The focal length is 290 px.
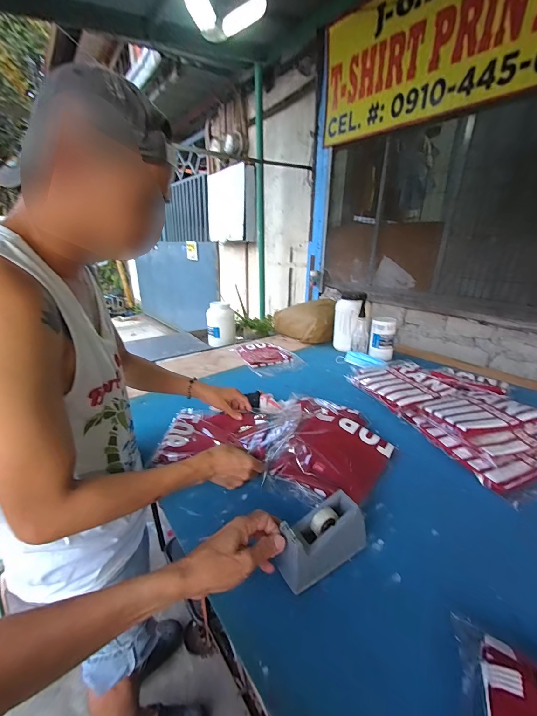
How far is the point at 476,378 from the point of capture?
1013mm

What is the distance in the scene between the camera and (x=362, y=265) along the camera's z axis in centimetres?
174.5

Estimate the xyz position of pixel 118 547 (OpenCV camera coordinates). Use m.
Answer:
(-0.272, 0.342, 0.520)

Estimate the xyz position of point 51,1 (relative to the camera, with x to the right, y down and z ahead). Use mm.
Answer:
(-1001, -1643, 1326)

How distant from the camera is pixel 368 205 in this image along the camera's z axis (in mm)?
2207

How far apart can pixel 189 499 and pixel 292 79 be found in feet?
8.186

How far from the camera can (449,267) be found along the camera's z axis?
1395mm

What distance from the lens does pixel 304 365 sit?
1157 millimetres

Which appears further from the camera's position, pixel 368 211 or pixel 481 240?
pixel 368 211

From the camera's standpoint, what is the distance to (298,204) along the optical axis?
6.857 feet

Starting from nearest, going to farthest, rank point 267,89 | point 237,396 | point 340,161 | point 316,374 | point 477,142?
1. point 237,396
2. point 316,374
3. point 477,142
4. point 340,161
5. point 267,89

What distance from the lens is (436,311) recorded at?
144.1cm

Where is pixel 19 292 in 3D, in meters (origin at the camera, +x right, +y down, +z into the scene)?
(-0.275, -0.072, 0.317)

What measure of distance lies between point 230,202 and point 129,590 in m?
2.803

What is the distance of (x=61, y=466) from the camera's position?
374mm

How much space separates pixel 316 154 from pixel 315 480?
1897 mm

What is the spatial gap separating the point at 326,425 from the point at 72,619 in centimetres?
54.8

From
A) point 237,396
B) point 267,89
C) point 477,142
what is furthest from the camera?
point 267,89

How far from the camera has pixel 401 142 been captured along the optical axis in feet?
4.663

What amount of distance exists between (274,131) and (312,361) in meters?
1.911

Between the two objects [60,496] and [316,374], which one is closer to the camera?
[60,496]

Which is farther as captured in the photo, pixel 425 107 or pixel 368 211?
pixel 368 211

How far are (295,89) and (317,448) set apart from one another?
7.629 ft
